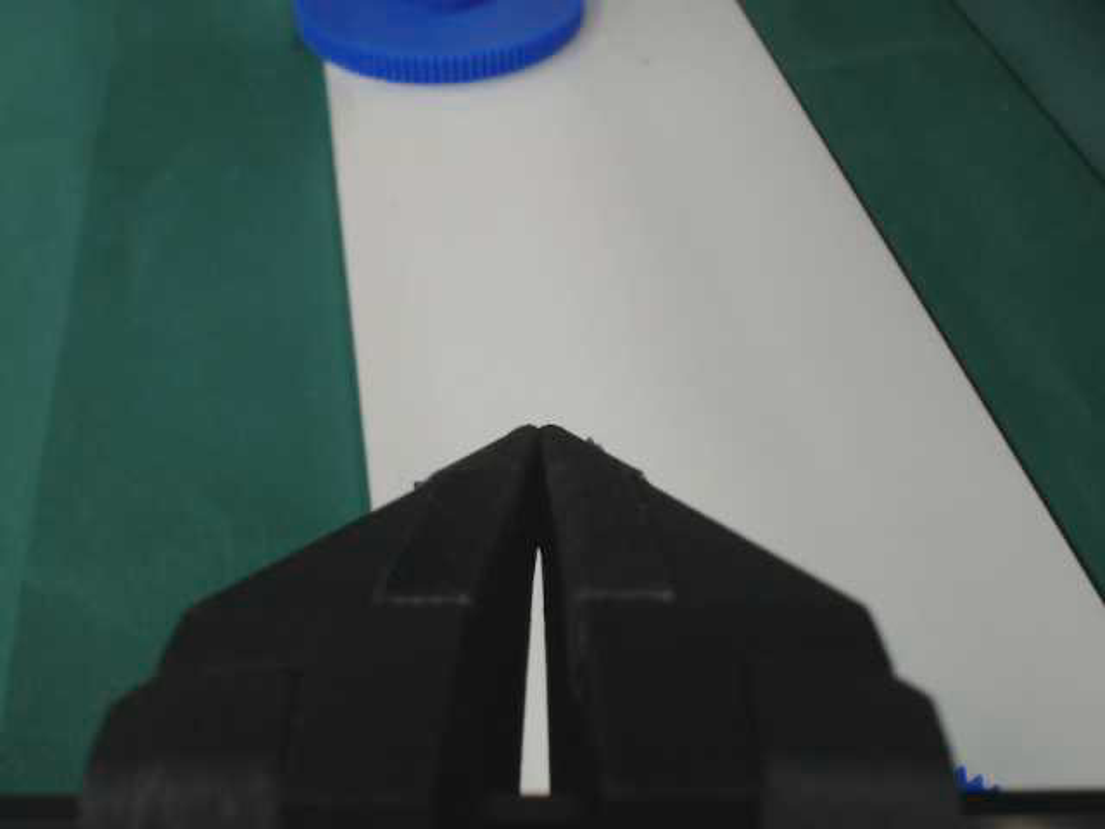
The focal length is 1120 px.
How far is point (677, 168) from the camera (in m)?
0.485
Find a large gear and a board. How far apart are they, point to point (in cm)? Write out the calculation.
Large gear: at (441, 35), depth ≈ 52.9 cm
Board: at (656, 259), depth ≈ 44.6 cm
Gap across the image ≈ 15.1 cm
Depth gap = 52.9 − 44.6 = 8.3 cm
Total distance = √(gap across the image² + depth gap²) = √(15.1² + 8.3²) = 17.2 cm
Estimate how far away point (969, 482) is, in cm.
37.1
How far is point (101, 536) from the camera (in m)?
0.363
